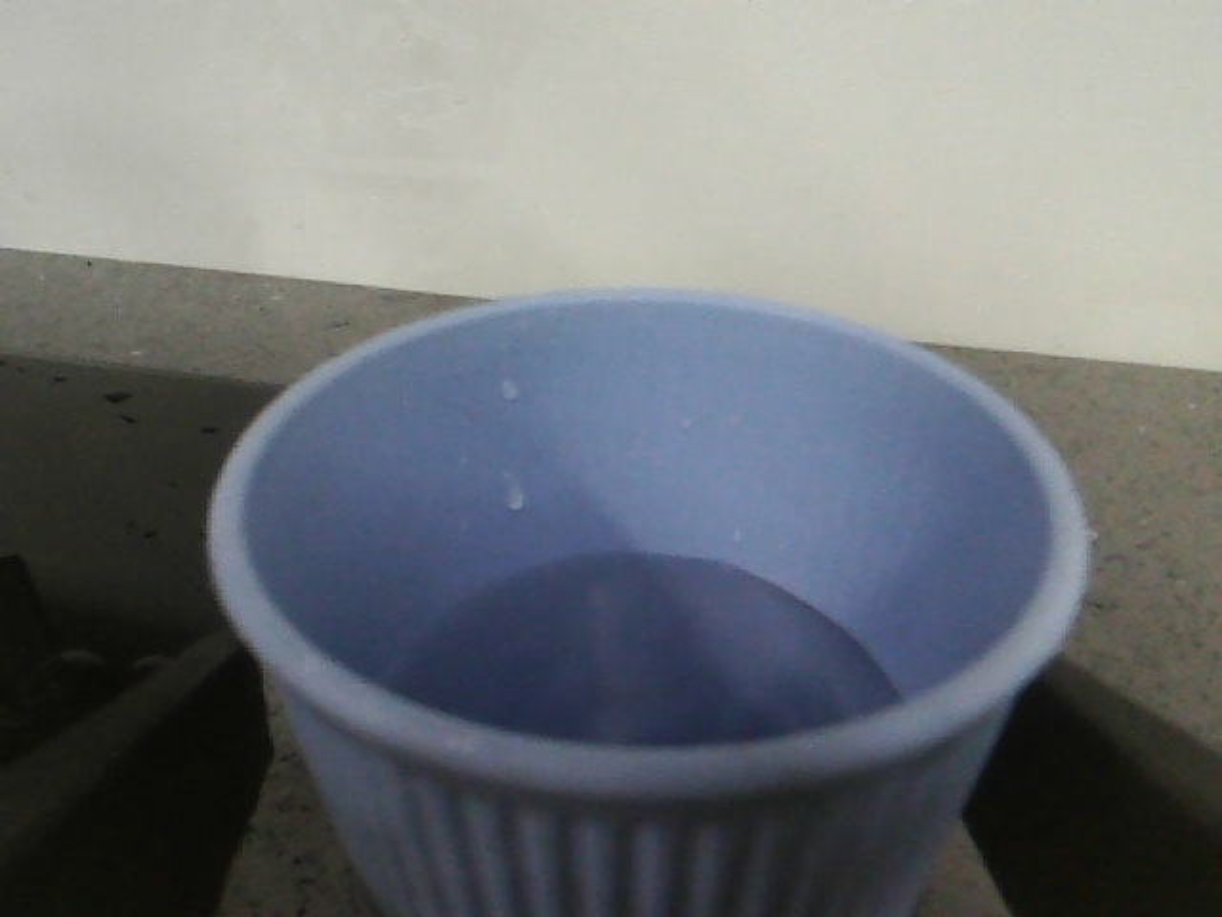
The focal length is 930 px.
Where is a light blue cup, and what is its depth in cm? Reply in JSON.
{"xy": [493, 440], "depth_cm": 12.0}
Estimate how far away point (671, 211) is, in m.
0.358
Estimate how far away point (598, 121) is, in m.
0.348
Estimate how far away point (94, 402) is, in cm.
31.2
